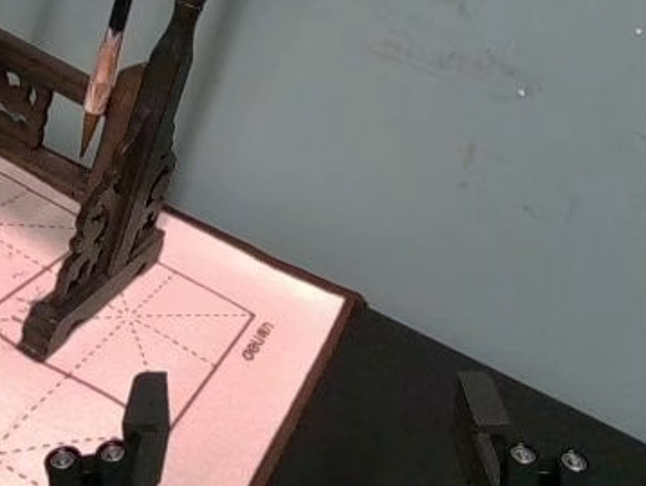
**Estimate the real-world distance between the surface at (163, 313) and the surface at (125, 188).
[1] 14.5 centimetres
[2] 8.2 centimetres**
[2] 8.2 centimetres

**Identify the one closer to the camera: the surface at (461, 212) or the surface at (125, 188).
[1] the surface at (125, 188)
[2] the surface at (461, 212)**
[1] the surface at (125, 188)

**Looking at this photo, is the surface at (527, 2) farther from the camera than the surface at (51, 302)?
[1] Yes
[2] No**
[1] Yes

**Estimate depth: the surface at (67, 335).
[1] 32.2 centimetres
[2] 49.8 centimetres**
[1] 32.2 centimetres

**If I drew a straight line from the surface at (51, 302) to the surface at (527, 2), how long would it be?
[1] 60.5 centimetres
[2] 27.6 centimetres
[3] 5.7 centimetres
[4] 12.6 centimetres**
[2] 27.6 centimetres

